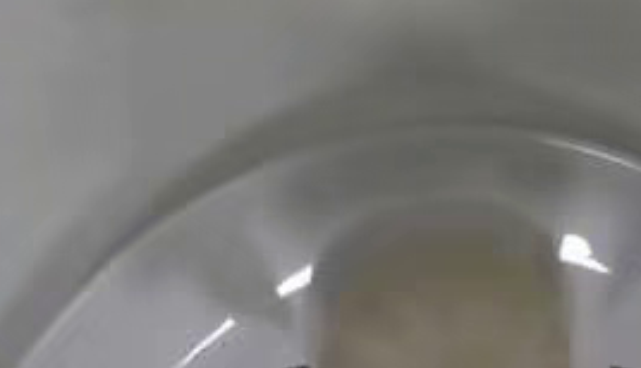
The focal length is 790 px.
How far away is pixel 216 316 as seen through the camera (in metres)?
0.24

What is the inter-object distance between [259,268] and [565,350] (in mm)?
101

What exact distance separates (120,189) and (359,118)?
0.08 m

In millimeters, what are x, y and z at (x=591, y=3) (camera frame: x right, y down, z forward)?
(94, -63, 262)

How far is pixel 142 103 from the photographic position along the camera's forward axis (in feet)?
0.85

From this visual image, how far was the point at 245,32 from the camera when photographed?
0.26m

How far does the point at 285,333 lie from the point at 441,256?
0.177 ft

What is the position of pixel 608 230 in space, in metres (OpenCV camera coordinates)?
(0.093, 0.015, 0.243)

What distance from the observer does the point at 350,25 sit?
262 mm

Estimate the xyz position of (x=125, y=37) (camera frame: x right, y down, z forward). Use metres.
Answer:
(-0.061, -0.047, 0.262)

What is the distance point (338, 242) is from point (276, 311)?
1.12 inches

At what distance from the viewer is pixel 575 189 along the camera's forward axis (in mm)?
242

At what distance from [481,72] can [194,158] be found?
0.10 meters

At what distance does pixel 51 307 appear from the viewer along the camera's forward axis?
0.25 meters

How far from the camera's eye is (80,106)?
0.854ft

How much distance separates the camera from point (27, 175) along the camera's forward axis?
0.847 feet

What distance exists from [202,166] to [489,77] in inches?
3.88

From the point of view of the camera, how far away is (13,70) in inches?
10.30
